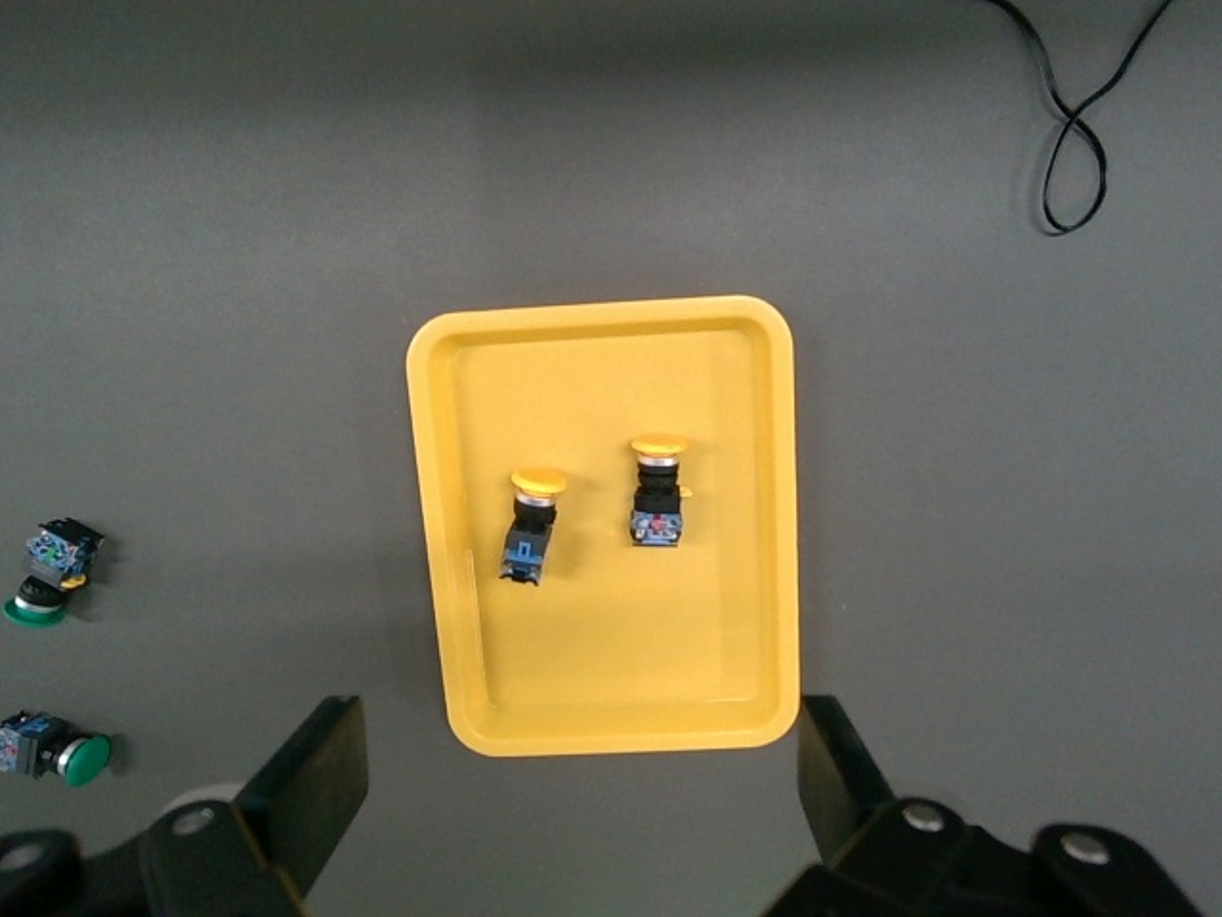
the yellow tray, width
Answer in m.
0.263 m

